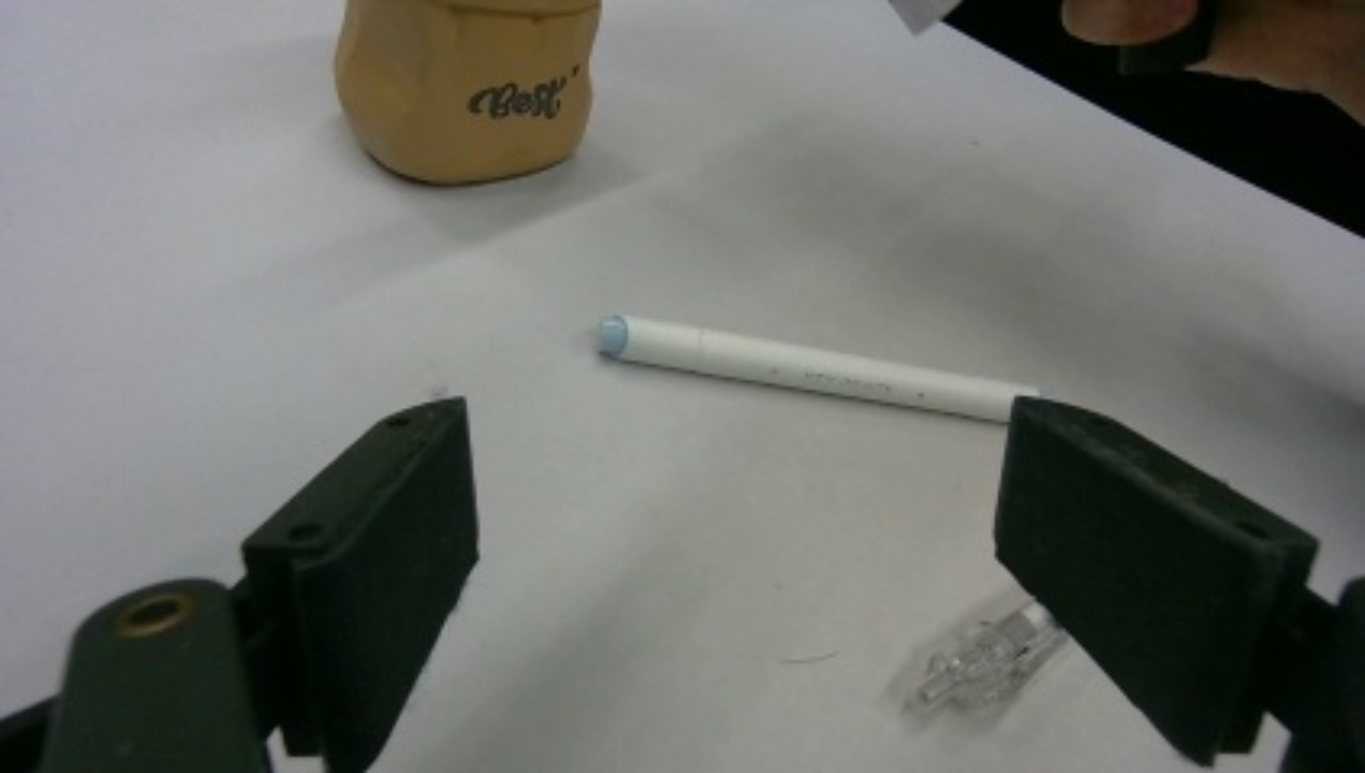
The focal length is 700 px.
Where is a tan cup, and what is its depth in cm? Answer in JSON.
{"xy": [465, 85], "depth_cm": 20.5}
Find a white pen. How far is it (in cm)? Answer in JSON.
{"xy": [816, 372], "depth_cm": 20.4}
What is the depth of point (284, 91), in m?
0.247
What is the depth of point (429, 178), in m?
0.225
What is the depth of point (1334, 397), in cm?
28.8
